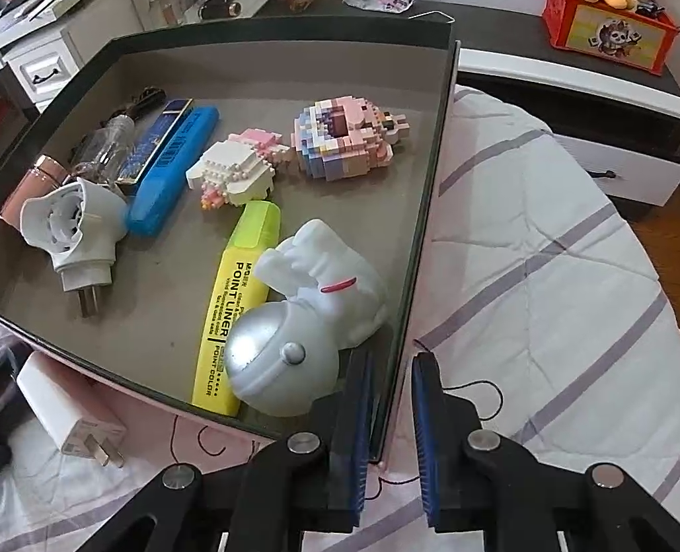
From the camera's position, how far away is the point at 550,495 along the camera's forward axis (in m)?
0.062

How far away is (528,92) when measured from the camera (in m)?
0.768

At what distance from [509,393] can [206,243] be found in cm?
16.5

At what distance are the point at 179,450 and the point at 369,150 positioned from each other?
17.2 cm

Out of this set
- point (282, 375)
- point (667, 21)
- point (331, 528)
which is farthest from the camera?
point (667, 21)

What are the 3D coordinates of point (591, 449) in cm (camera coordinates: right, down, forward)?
(10.2, 7.4, 13.5)

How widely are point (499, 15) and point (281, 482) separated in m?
1.177

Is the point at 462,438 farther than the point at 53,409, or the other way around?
the point at 53,409

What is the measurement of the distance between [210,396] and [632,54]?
1.117 meters

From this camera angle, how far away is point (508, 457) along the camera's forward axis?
2.73 inches

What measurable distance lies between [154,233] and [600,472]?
22.9cm

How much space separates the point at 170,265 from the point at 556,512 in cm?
20.2

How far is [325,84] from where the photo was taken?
256mm

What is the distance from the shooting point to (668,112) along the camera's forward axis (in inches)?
25.83

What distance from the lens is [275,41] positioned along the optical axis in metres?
0.241

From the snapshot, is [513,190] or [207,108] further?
[207,108]

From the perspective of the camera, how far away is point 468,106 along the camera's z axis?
241 mm

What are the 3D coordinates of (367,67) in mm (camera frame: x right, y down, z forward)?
(15, -135, 239)

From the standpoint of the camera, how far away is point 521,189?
20.2 centimetres

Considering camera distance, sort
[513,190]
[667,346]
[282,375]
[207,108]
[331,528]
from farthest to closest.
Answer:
[207,108]
[513,190]
[667,346]
[282,375]
[331,528]

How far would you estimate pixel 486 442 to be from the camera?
7.4 cm

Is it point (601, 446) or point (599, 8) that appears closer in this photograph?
point (601, 446)

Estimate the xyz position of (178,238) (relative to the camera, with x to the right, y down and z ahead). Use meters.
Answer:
(-0.090, -0.020, 0.213)
